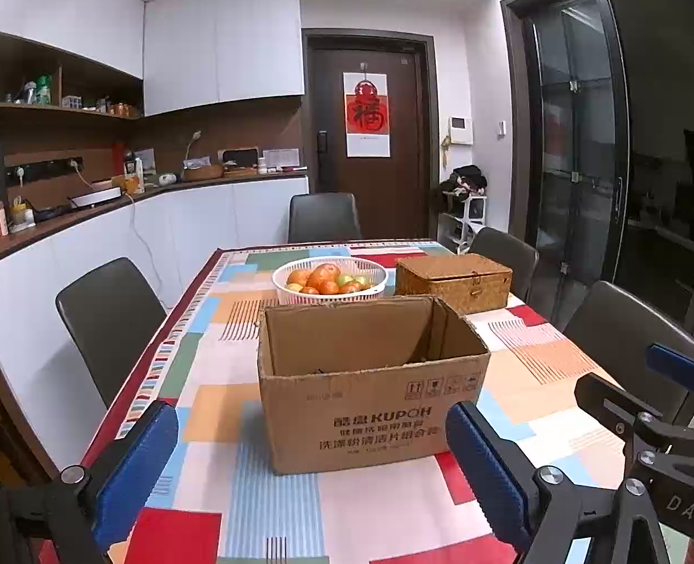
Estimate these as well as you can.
Compare the depth of the open brown cardboard box near (372, 381) and the dark door near (379, 194). Which is farther?
The dark door.

Compare the depth of the spot at pixel (352, 316) and the closed woven wicker box near (455, 278). Which is farther?
The closed woven wicker box near (455, 278).

Compare the depth of the spot at pixel (112, 435) and the spot at pixel (198, 128). Which is farther?
The spot at pixel (198, 128).

Compare the depth of the spot at pixel (437, 42) and the spot at pixel (400, 426). Which is farther?
The spot at pixel (437, 42).

Compare the depth of the spot at pixel (518, 161) and the spot at pixel (106, 374). Which is farther?
The spot at pixel (518, 161).

Between the open brown cardboard box near (372, 381) and the closed woven wicker box near (455, 278), how far is it?
Approximately 45.3 cm.

Can you estimate how far the dark door near (379, 194) is from the spot at pixel (106, 374)?
Approximately 228.4 cm.

